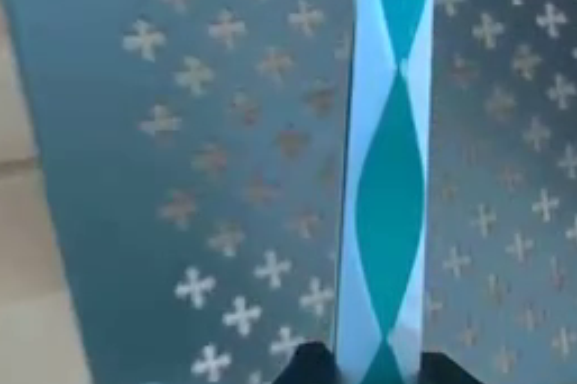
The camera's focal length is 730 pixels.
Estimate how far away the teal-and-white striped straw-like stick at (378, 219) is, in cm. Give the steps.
Real size ≈ 1.1 cm
Endpoints: (343, 218), (426, 221)
Apparent size = √((426 − 343)² + (221 − 218)²) = 83 px
Depth = focal length × real size / apparent size = 730 × 1.1 / 83 = 9.7 cm
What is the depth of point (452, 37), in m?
0.152
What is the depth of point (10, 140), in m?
0.253
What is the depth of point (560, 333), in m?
0.166
